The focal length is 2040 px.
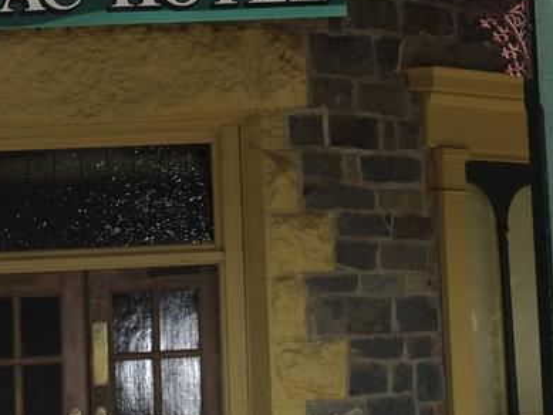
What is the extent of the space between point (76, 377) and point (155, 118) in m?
1.26

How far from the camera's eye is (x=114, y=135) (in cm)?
967

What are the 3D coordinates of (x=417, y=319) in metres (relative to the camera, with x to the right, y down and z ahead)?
(0.68, 0.54, 9.91)

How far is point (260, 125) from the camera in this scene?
9585mm

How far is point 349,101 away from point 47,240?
1561 mm

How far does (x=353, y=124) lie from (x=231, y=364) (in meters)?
1.28

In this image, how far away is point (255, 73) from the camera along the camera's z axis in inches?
376

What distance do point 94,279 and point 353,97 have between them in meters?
1.50

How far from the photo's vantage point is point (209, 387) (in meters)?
9.65

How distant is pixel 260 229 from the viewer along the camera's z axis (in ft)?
31.3

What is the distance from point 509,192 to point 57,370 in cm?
262

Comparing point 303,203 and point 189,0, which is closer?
point 189,0

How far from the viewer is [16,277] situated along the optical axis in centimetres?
972

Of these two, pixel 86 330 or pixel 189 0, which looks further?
pixel 86 330

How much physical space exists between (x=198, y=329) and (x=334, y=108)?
1.22 meters

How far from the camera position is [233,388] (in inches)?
376

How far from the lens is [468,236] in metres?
10.2

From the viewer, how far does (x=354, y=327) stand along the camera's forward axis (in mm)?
9678

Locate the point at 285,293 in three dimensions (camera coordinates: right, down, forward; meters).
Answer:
(0.04, 0.40, 9.51)

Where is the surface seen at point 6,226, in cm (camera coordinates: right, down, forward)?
(-126, 9, 970)

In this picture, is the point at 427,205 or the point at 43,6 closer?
the point at 43,6
